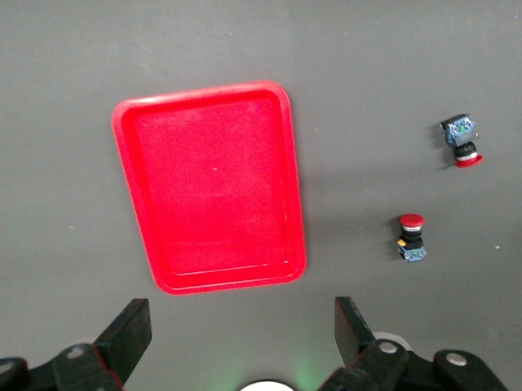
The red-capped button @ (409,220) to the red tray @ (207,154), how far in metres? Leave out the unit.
0.349

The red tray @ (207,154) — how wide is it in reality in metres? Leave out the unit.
0.265

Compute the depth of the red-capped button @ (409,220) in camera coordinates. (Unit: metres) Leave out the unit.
0.524

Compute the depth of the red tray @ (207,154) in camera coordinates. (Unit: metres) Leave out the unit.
0.506

